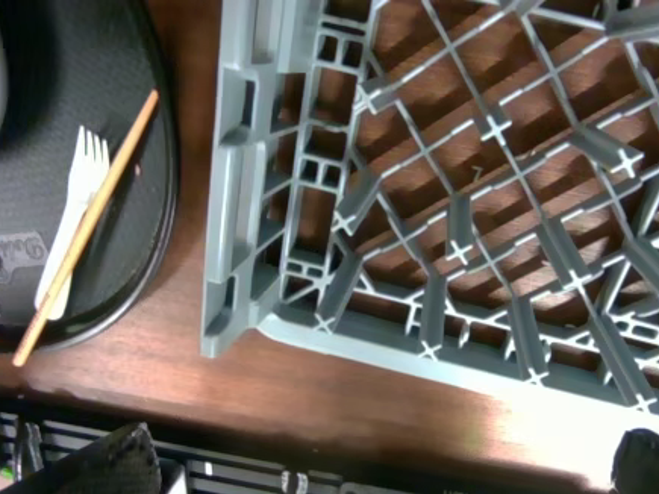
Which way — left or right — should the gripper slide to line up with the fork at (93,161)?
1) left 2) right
1
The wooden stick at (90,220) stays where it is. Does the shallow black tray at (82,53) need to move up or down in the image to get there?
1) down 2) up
1
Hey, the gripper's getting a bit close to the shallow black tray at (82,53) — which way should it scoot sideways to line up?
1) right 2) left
2
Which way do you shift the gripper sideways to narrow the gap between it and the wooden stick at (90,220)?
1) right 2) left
2
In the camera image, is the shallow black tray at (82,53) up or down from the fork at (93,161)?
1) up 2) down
1
